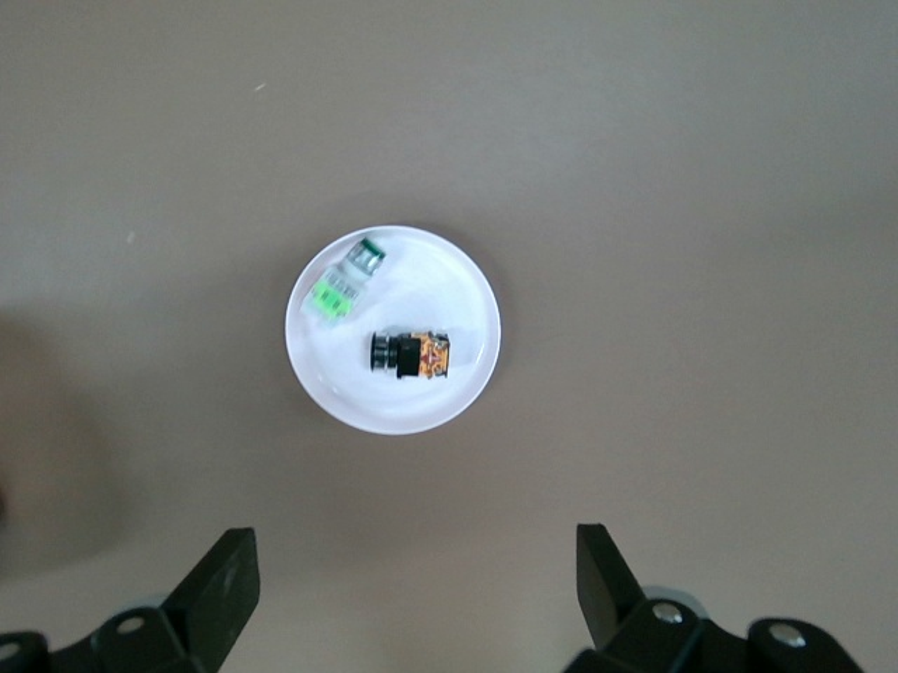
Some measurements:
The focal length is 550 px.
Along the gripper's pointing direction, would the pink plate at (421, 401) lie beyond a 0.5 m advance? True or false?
False
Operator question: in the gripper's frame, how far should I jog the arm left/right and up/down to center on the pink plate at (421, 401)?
0.014 m left, 0.037 m down
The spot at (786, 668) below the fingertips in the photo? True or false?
True
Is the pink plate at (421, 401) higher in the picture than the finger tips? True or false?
True
